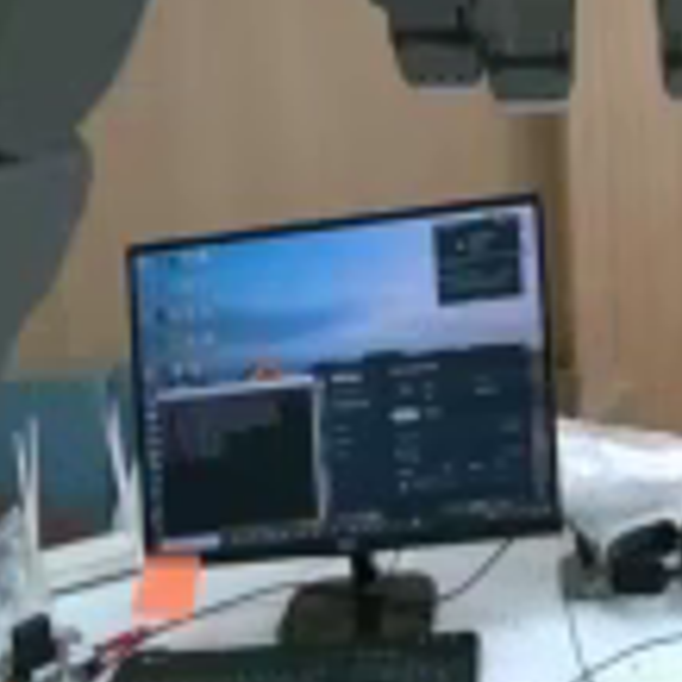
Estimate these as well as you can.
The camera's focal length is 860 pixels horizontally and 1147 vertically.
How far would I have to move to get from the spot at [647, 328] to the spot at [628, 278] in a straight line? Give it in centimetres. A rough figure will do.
~13cm
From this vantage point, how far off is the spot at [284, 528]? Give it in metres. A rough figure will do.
~1.12m
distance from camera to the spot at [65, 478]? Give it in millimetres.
~2676mm
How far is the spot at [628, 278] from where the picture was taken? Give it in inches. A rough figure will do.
~99in
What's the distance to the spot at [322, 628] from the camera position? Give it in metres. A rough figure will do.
~1.10m
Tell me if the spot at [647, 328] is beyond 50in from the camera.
Yes
